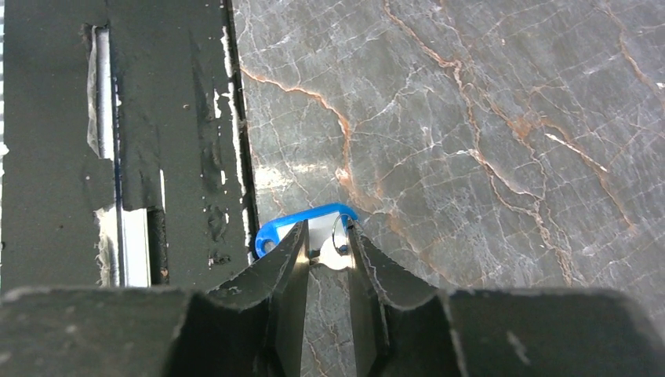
The estimated depth of the black rail at (172, 118) from the camera is 17.0 centimetres.
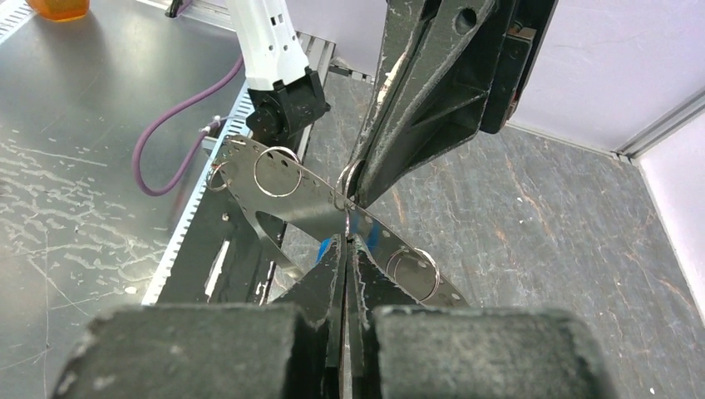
The estimated depth of pixel (244, 171) from the camera is 17.3 centimetres.
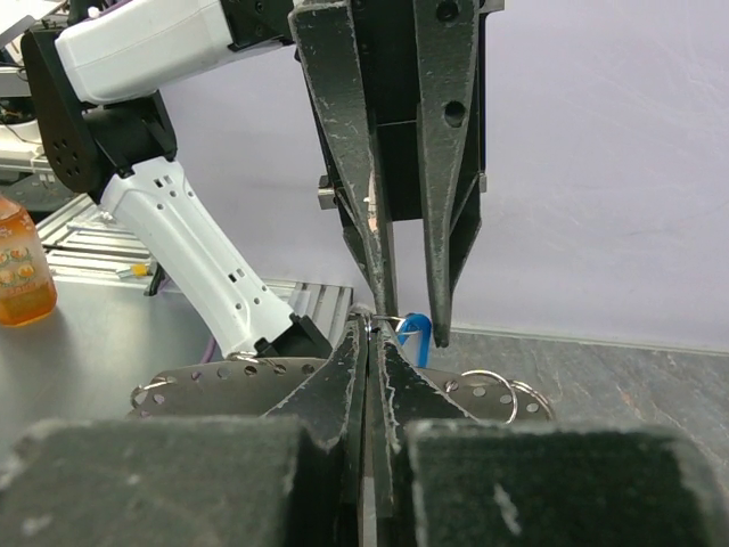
The estimated depth of the orange bottle at (2, 256) from the camera is 60.1 centimetres.
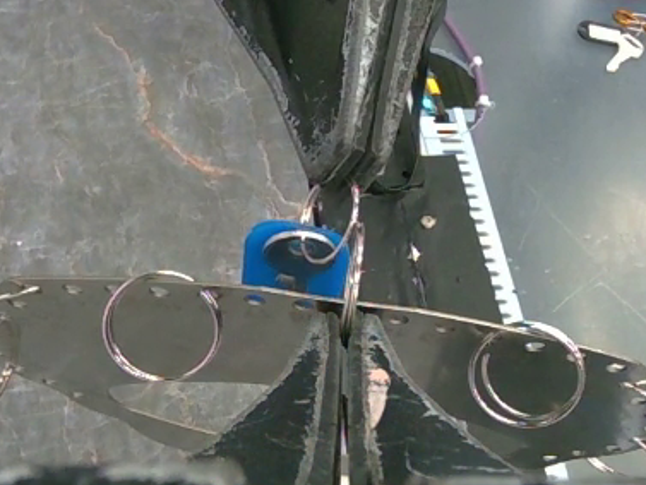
The estimated depth of pixel (93, 192) from the camera is 51.2 centimetres.
